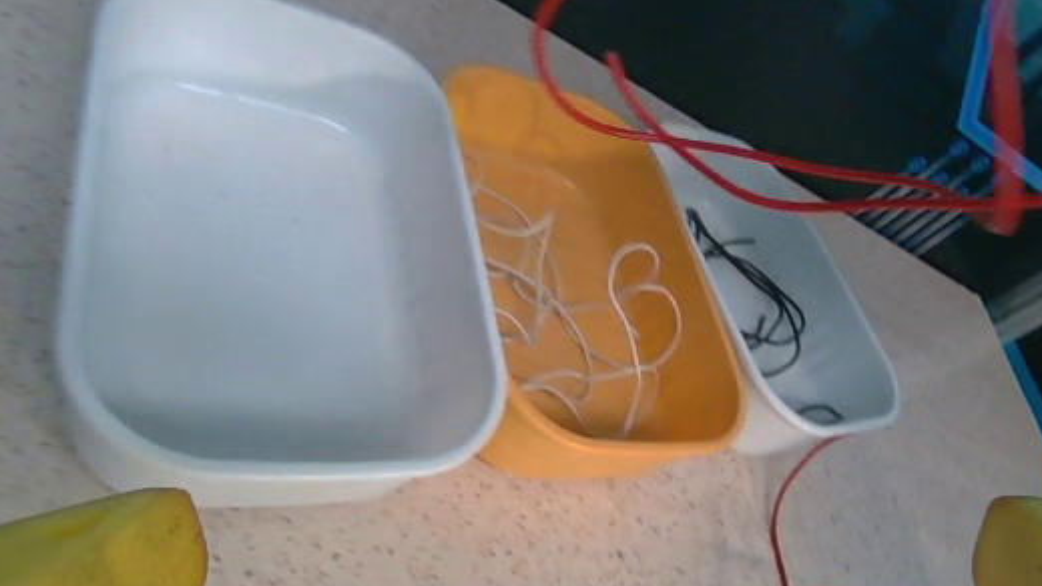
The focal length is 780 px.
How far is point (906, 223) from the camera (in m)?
0.86
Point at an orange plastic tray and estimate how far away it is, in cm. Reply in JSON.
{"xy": [605, 191], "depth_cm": 53.8}
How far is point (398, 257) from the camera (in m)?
0.41
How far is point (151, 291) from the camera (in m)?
0.33
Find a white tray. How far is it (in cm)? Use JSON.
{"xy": [280, 328], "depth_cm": 35.4}
